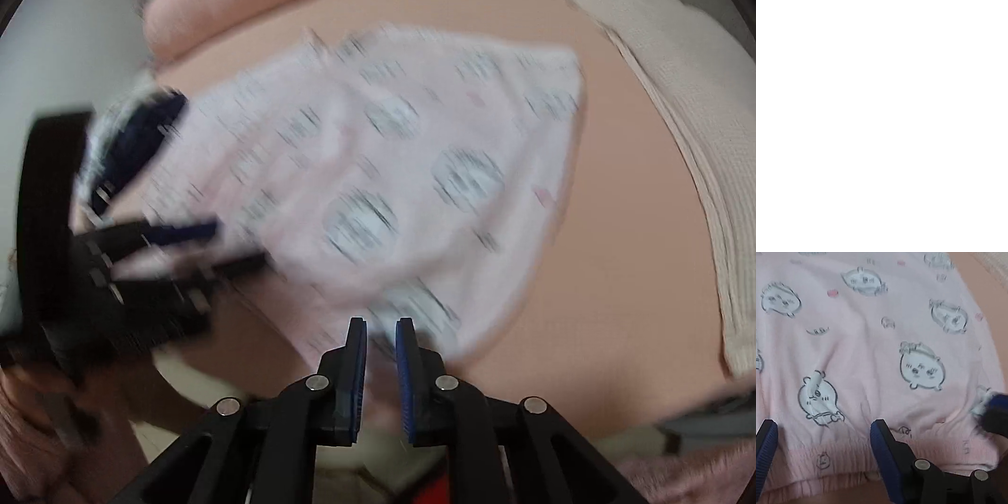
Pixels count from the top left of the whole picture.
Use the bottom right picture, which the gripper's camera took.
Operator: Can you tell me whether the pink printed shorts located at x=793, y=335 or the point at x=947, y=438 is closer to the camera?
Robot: the pink printed shorts located at x=793, y=335
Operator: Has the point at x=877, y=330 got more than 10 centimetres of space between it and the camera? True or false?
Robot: true
